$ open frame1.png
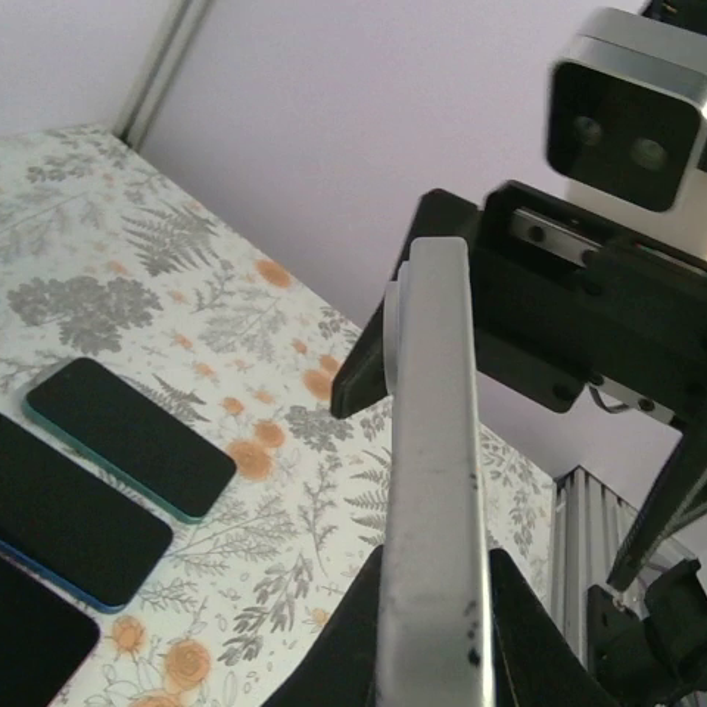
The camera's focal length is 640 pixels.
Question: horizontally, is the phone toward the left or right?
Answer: left

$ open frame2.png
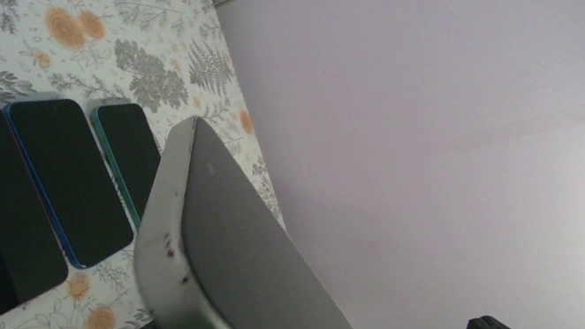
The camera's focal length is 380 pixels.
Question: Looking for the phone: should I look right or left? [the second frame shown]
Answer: left

